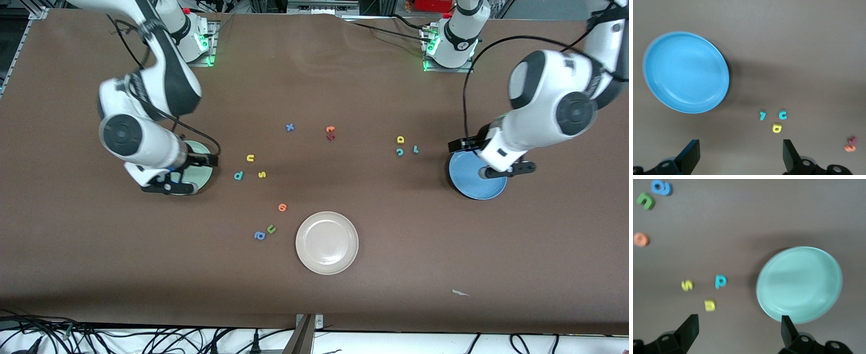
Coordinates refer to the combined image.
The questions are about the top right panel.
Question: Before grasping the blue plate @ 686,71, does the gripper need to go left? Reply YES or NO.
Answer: YES

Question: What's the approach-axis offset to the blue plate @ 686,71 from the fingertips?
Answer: around 19.4 cm

